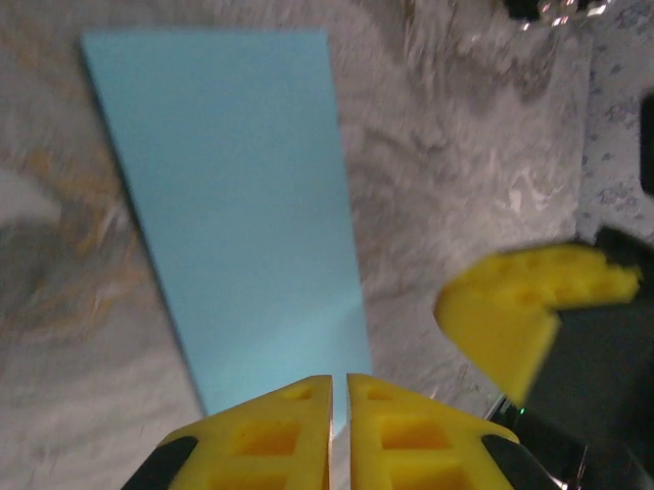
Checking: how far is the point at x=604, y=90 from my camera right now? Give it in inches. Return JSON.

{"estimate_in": 20.9}

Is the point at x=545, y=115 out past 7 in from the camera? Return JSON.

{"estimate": true}

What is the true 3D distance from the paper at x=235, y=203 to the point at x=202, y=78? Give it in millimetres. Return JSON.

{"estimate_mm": 45}

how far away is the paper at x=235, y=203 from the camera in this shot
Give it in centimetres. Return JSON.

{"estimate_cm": 15.1}

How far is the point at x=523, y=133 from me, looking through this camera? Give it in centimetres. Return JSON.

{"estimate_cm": 35.3}

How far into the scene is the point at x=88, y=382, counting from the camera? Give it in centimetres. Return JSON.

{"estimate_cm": 12.2}

